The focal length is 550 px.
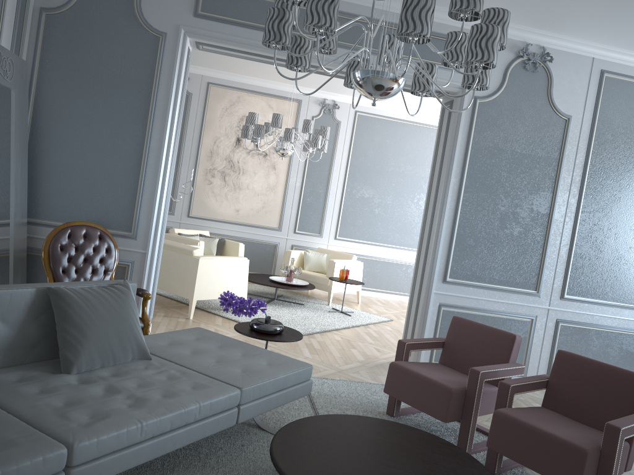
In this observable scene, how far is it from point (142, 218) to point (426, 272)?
2.14m

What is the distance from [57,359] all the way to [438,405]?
1.84m

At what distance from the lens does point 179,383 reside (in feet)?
7.31

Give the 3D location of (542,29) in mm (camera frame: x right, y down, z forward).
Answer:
(1690, -1489, 4112)

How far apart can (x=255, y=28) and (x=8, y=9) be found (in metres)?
1.53

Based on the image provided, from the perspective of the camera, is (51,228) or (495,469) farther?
(51,228)

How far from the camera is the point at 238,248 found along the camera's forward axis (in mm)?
6904

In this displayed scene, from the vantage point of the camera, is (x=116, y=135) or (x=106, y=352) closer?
(x=106, y=352)

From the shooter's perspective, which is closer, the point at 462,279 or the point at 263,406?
the point at 263,406

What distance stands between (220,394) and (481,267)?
8.80 ft

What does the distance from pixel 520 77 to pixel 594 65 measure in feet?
2.08

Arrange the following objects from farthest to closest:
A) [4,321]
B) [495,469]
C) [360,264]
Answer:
1. [360,264]
2. [495,469]
3. [4,321]

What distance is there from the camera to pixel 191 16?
3796mm

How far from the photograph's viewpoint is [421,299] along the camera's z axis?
425 cm

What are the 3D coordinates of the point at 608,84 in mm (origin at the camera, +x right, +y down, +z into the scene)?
(2298, -1133, 4330)

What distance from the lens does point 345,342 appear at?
4.94m

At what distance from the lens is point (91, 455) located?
5.46 ft

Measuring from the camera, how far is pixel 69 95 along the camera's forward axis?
12.1 ft

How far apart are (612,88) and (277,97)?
4344 millimetres

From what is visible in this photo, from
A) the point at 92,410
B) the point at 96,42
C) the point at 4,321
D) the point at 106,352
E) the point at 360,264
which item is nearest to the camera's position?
the point at 92,410

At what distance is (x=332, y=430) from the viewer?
233 centimetres

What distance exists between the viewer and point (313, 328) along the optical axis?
5257 mm

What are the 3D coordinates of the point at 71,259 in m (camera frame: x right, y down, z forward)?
(-1.55, 0.20, 3.46)
